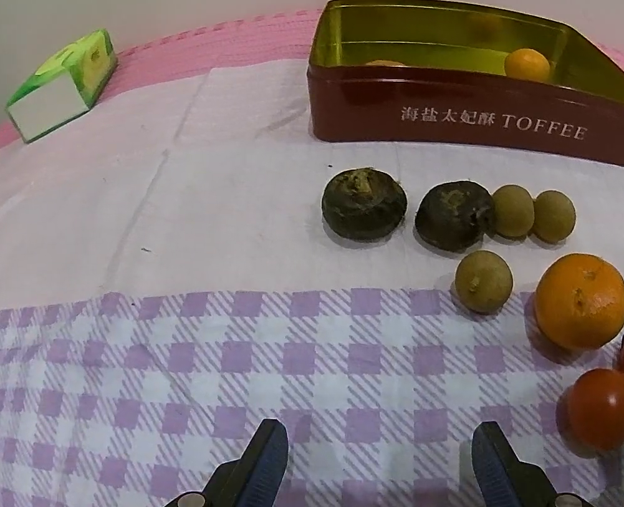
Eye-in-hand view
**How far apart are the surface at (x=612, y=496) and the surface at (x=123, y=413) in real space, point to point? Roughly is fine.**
~8 inches

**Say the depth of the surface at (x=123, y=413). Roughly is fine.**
That's 6 inches.

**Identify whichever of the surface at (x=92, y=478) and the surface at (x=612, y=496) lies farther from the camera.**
The surface at (x=92, y=478) is more distant.

